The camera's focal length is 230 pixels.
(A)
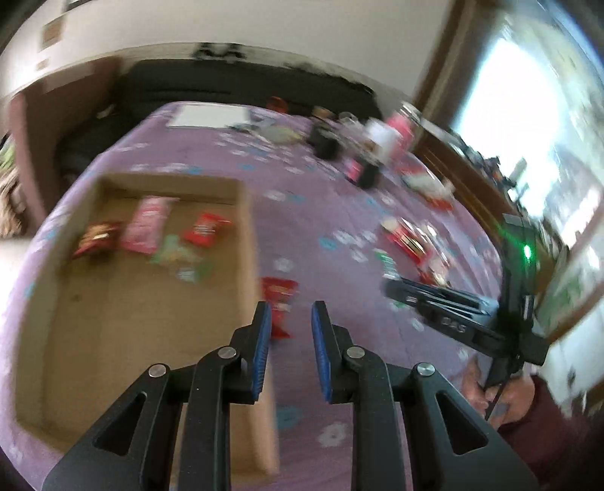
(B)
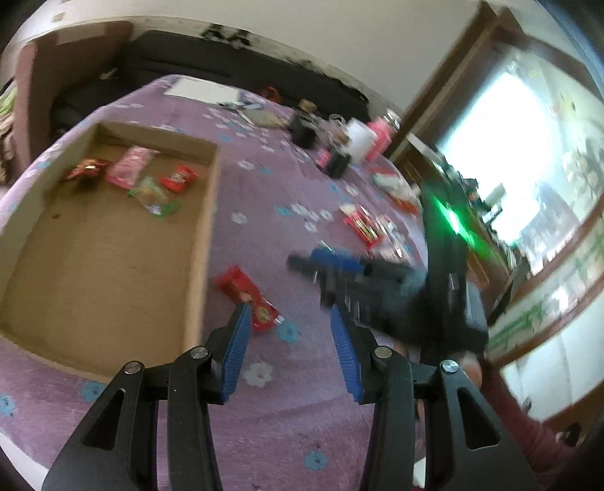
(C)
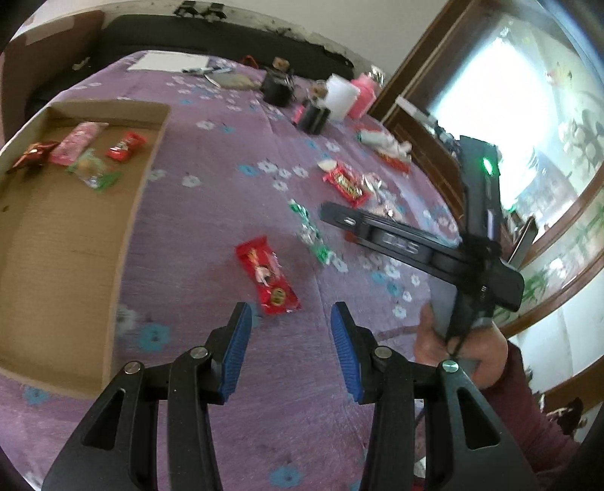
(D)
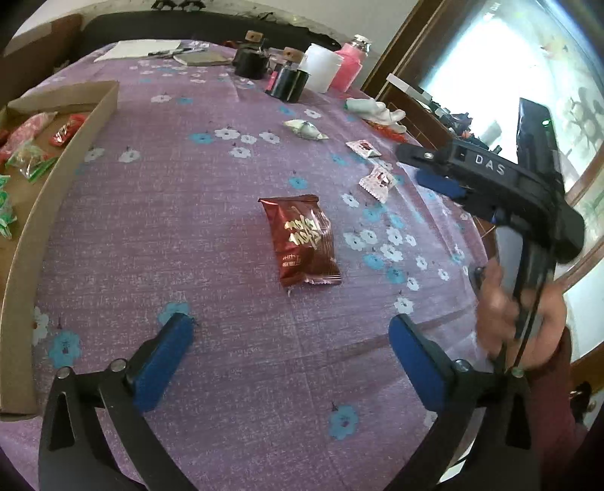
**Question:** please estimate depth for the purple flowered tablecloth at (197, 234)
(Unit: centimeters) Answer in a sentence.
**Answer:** Seen from the camera, the purple flowered tablecloth at (197, 234) lies at a depth of 14.1 cm.

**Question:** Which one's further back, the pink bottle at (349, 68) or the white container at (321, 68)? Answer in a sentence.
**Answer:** As for the pink bottle at (349, 68) and the white container at (321, 68), the farther away is the pink bottle.

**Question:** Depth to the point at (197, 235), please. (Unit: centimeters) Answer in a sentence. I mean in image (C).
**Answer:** Measured from the camera, the point at (197, 235) is 18.4 cm away.

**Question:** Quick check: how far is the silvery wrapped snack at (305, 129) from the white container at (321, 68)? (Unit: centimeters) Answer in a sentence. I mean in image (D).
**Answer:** The 3D distance between the silvery wrapped snack at (305, 129) and the white container at (321, 68) comes to 26.4 cm.

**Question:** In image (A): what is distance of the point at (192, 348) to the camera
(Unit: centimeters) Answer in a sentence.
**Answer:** The point at (192, 348) sits 15.9 cm from the camera.

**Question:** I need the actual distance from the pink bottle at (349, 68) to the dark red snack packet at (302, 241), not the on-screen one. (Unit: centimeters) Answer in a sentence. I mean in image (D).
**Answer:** The direct distance between the pink bottle at (349, 68) and the dark red snack packet at (302, 241) works out to 56.5 cm.

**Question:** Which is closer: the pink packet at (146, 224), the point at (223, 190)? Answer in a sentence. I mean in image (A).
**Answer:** When the pink packet at (146, 224) and the point at (223, 190) are compared by distance to the camera, the closer is the pink packet at (146, 224).

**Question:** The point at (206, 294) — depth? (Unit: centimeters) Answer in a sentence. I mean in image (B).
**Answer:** In camera coordinates, the point at (206, 294) has a depth of 19.6 cm.

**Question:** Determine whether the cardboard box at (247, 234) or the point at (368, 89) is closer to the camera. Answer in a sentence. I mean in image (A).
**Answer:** Out of the cardboard box at (247, 234) and the point at (368, 89), closest to the camera is the cardboard box at (247, 234).

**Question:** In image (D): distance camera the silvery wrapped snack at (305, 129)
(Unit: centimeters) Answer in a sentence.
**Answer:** Measured from the camera, the silvery wrapped snack at (305, 129) is 26.1 cm away.

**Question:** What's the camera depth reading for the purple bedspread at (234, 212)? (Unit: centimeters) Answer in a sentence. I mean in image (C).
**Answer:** Relative to the camera, the purple bedspread at (234, 212) sits at a depth of 21.7 cm.

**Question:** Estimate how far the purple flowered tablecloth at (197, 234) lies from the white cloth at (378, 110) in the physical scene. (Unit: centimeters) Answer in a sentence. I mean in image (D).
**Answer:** The estimated distance from the purple flowered tablecloth at (197, 234) to the white cloth at (378, 110) is 43.0 cm.

